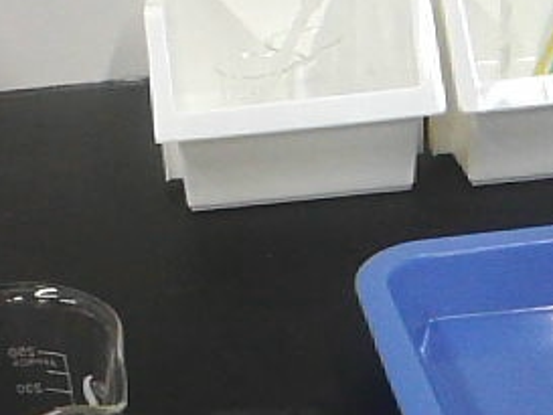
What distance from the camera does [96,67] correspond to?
0.796 meters

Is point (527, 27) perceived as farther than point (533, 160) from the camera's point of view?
Yes

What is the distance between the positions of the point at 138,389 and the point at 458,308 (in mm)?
144

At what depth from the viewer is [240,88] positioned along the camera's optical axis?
0.664m

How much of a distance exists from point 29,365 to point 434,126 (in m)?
0.344

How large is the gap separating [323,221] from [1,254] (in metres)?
0.177

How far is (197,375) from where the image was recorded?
426 mm

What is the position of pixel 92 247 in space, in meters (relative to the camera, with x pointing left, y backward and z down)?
(0.100, -0.539, 0.022)

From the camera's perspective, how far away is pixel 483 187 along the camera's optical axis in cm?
56.8

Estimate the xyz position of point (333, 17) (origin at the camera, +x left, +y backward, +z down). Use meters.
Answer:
(-0.040, -0.717, -0.134)

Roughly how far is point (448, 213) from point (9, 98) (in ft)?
1.286

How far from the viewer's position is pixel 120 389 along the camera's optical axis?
0.282 m

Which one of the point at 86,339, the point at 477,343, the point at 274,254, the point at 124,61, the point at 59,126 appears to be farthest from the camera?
the point at 124,61

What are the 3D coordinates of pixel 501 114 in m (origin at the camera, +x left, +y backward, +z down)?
(-0.117, -0.541, -0.049)

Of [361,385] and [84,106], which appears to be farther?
[84,106]

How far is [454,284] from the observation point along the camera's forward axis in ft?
1.455

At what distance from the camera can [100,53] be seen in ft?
2.600

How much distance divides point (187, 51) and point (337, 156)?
0.389 feet

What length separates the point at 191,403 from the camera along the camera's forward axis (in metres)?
0.408

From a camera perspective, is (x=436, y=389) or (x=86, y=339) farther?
(x=436, y=389)

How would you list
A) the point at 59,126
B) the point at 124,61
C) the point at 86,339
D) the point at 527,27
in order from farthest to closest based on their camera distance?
the point at 124,61 → the point at 59,126 → the point at 527,27 → the point at 86,339

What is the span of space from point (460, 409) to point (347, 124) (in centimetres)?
18.5

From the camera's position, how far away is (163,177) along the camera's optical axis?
61.8 cm
